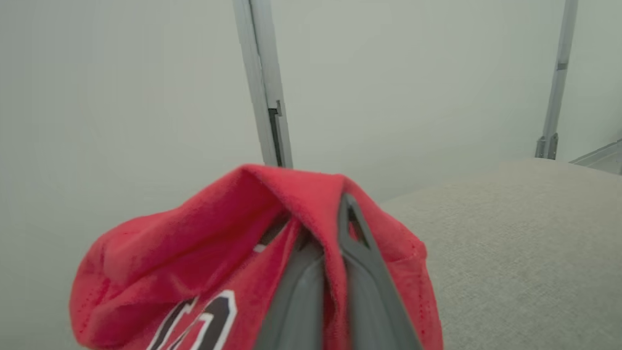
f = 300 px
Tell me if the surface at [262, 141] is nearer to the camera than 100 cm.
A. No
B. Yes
B
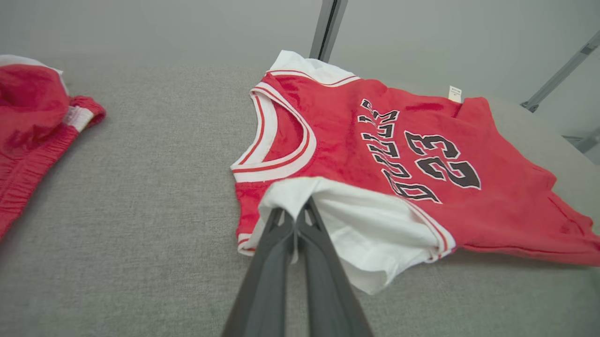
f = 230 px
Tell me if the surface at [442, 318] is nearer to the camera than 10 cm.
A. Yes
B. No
B
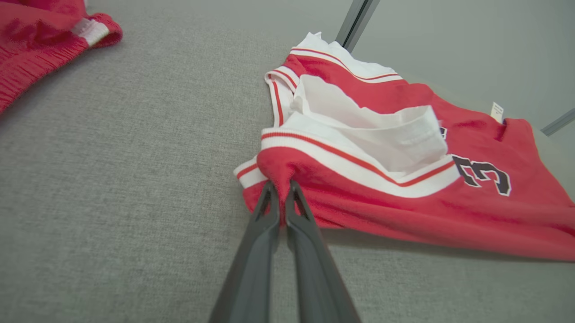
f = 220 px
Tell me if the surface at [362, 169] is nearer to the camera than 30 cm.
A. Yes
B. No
A
